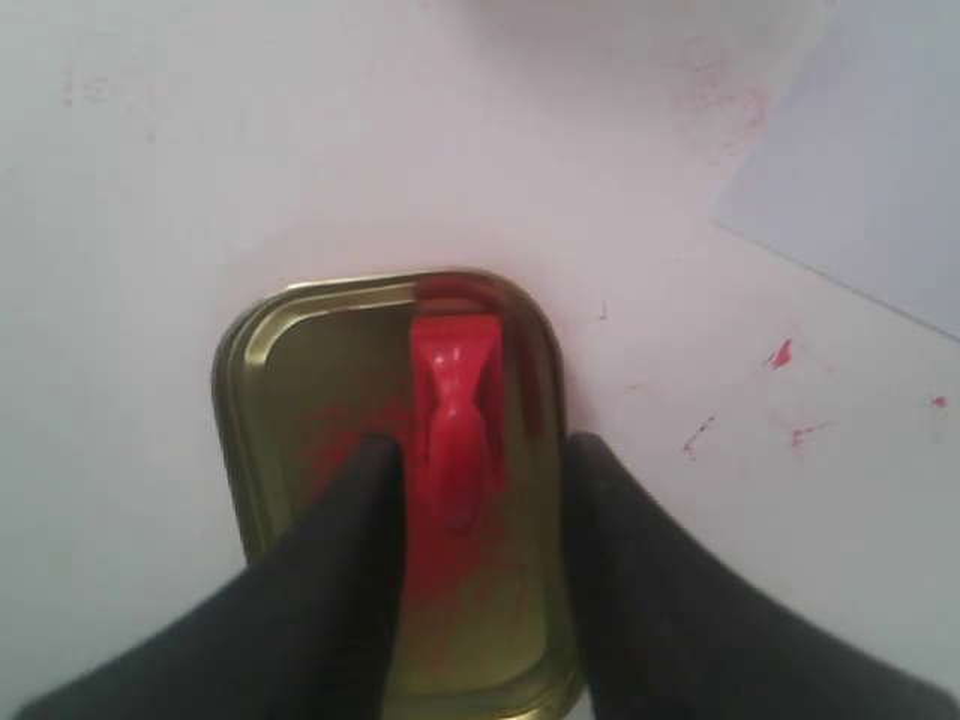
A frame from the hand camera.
Query: To slide the red stamp near (450, 404) until it touches the lid near (239, 392), which way, right or left, must the red stamp near (450, 404) be pushed as seen in the image?
Result: left
Query: The lid near (239, 392) lands on which side, left or right, if the image is flipped top-to-bottom?
Result: left
